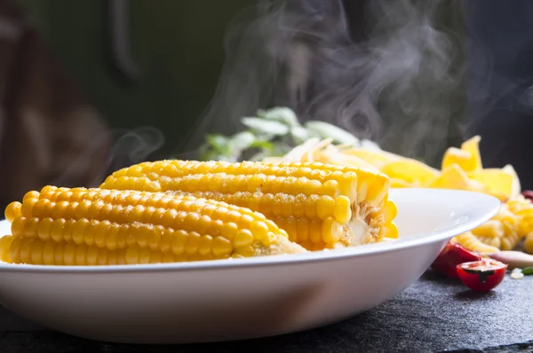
1. The corn cob at column 282, row 195 — depth?
About 52 centimetres.
2. The spot at column 308, row 240 — depth?
About 51 centimetres.
3. The spot at column 497, row 231 — depth?
About 66 centimetres.
4. The spot at column 143, row 214 — depth?
About 48 centimetres.
5. The spot at column 364, row 209 — depth?
About 52 centimetres.
6. Now find how far the spot at column 497, row 231 is from the corn cob at column 282, row 195.
About 20 centimetres.
7. Now find how far the spot at column 143, row 214 is from the spot at column 364, row 209.
About 12 centimetres.
